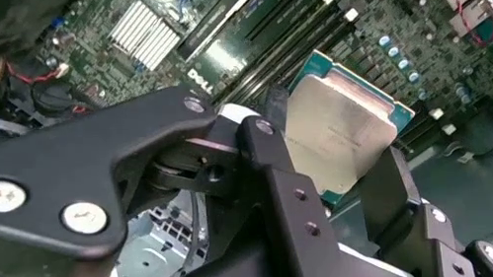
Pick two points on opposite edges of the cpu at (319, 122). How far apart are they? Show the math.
True size ≈ 4.1 cm
Edge pixels: (287, 102), (376, 159)
Size in the image = √((376 - 287)² + (159 - 102)²) = 106 px
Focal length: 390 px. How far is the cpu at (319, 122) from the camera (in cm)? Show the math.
Distance from the camera = focal length × true size / size in the image = 390 × 4.1 / 106 = 15.1 cm
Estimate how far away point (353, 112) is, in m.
0.14
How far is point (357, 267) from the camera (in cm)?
8.6
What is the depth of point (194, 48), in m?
0.26
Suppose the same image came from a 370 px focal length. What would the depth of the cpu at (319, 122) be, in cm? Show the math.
Distance from the camera = focal length × true size / size in the image = 370 × 4.1 / 106 = 14.3 cm
